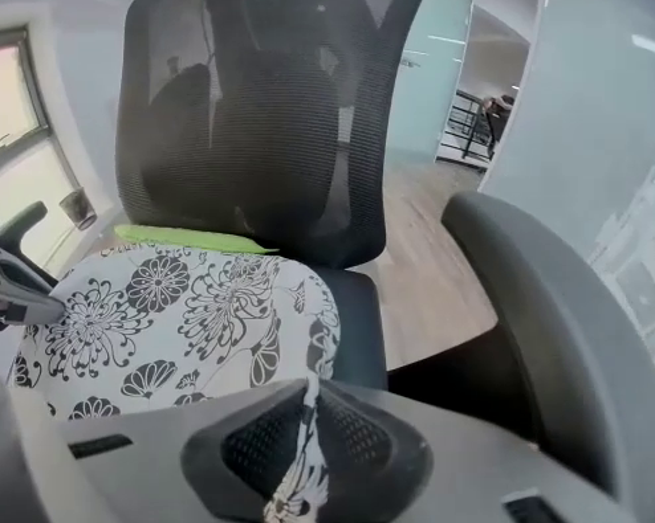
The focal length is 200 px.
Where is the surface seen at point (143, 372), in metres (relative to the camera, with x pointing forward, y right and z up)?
(0.138, -0.189, -0.111)

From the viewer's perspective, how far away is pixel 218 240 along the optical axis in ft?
1.025

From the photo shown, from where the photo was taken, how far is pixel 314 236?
1.000ft

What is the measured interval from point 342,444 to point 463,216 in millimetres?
132

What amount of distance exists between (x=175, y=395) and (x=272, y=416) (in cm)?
14.5

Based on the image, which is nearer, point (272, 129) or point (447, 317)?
point (272, 129)

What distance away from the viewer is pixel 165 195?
0.873ft

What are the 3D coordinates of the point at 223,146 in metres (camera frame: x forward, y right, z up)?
(0.234, -0.137, 0.160)

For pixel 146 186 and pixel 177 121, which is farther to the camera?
pixel 146 186

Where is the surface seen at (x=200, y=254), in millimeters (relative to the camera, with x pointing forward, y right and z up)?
(249, -176, 12)

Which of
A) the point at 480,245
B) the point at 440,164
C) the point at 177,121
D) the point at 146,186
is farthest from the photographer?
the point at 440,164

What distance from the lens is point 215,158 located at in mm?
241

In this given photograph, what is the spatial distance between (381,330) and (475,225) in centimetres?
18.8

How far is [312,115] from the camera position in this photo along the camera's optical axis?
217 mm

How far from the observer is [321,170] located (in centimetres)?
24.5

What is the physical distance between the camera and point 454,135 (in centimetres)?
225.3

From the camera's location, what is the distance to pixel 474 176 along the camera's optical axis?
2132 mm

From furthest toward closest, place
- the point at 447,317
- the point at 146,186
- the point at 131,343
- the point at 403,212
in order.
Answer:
the point at 403,212 → the point at 447,317 → the point at 146,186 → the point at 131,343

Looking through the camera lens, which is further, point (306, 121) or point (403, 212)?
point (403, 212)

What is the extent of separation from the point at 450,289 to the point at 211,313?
3.264ft

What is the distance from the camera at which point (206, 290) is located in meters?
0.216

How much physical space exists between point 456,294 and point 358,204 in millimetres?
856

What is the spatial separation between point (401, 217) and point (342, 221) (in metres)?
1.089
